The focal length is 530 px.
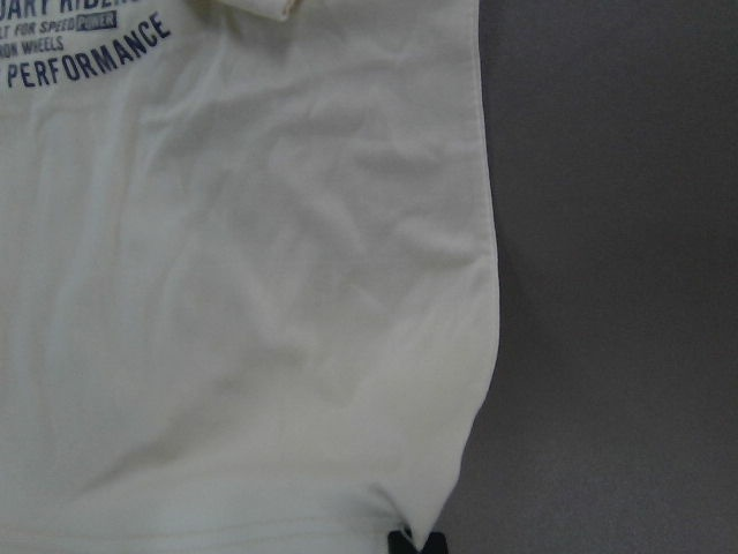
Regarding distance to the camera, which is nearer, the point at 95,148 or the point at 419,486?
the point at 419,486

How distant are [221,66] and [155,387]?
0.465ft

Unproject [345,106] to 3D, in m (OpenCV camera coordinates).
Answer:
(-0.010, -0.068, 0.215)

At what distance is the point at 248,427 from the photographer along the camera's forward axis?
0.233 meters

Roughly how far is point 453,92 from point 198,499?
195mm

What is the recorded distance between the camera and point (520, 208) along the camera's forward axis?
21.1cm

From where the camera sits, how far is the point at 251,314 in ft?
0.757

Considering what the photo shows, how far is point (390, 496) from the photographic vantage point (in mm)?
192

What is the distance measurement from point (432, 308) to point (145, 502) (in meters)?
0.150

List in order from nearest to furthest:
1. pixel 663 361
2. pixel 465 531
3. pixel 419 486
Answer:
pixel 419 486, pixel 663 361, pixel 465 531

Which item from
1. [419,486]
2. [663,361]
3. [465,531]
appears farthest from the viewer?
[465,531]

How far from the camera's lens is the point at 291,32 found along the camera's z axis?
0.705 feet

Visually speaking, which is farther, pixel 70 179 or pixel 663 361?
pixel 70 179

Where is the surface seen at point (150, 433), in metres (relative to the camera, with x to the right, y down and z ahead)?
(-0.099, 0.071, 0.239)

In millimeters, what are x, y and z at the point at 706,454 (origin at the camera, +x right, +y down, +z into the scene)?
(133, 71, 210)

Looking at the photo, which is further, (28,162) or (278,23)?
(28,162)

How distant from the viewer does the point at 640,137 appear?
0.662 feet

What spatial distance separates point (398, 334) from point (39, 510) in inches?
7.35

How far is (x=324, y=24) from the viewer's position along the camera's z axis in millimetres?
212

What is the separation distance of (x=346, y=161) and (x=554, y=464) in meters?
0.151

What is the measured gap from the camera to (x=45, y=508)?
24.5 cm

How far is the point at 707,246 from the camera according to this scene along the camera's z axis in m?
0.202

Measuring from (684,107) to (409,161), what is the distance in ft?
0.340
